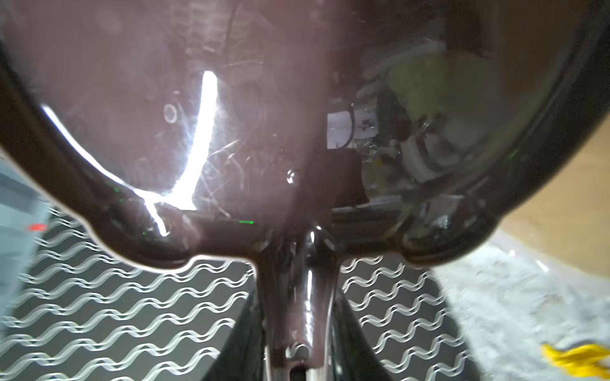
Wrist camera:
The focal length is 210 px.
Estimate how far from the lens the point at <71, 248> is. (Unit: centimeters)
52.7 centimeters, roughly.
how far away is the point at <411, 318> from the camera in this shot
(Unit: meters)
Roughly 0.517 meters from the viewpoint.
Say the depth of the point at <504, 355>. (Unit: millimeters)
That's 379 millimeters.
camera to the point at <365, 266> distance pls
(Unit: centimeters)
That's 56.9 centimeters.
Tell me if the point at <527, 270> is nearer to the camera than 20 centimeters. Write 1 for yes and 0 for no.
0
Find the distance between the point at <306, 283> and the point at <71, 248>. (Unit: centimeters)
roughly 73.8 centimeters
